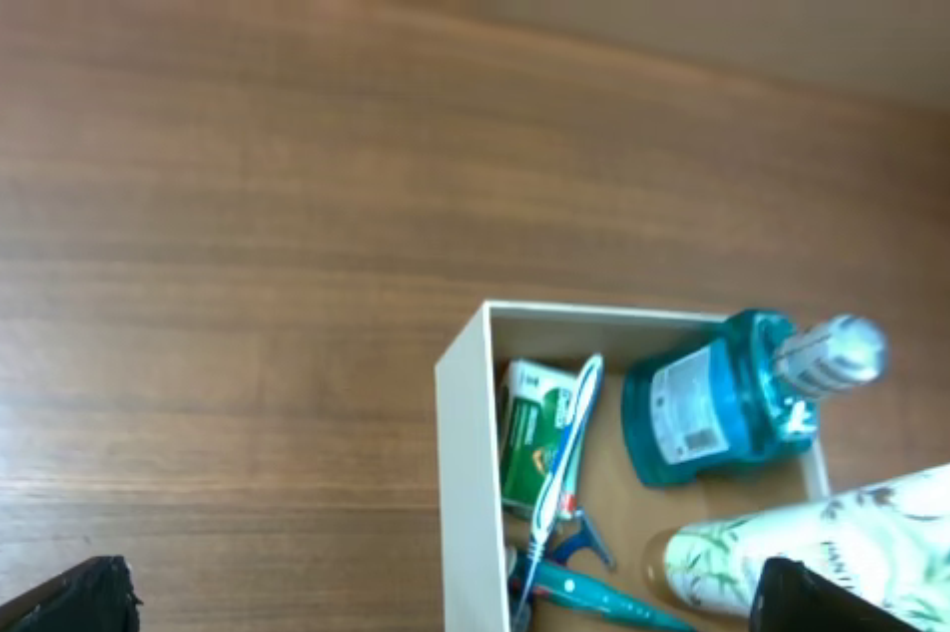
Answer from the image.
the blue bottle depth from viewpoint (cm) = 33.7
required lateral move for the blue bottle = right
